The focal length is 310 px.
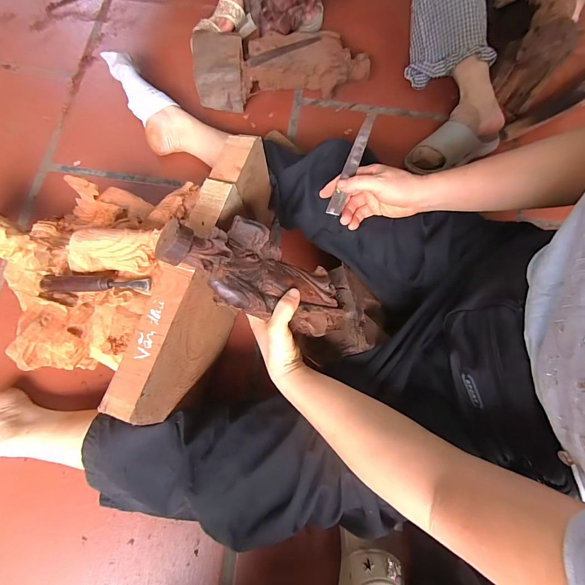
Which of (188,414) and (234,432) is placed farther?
(188,414)

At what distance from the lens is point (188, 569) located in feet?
1.62

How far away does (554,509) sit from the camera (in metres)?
0.19

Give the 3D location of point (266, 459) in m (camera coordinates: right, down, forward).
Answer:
(-0.030, 0.195, 0.367)

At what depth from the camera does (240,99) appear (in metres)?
0.69

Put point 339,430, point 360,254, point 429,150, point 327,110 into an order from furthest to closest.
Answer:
point 327,110
point 429,150
point 360,254
point 339,430

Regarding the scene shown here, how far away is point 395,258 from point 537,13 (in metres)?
0.63

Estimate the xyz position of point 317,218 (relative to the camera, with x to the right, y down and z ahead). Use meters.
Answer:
(0.041, -0.120, 0.509)

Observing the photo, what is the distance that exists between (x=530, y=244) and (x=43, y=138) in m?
0.94

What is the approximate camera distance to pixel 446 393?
356 millimetres

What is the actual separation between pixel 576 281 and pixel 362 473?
24.4 cm

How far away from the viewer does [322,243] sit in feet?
1.68

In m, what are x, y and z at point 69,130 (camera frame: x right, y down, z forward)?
(-0.491, -0.356, 0.691)

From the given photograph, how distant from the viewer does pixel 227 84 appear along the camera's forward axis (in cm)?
65.9

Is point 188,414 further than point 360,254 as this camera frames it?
No

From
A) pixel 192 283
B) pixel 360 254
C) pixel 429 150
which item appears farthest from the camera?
pixel 429 150

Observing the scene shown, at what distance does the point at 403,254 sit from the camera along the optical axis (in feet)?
1.52

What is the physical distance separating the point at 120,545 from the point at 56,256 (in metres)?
0.47

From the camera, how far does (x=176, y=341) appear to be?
38.2 cm

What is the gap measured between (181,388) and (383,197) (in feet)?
1.26

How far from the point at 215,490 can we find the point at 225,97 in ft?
2.41

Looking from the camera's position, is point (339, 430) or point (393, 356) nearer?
point (339, 430)

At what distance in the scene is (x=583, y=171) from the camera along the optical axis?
0.34 m
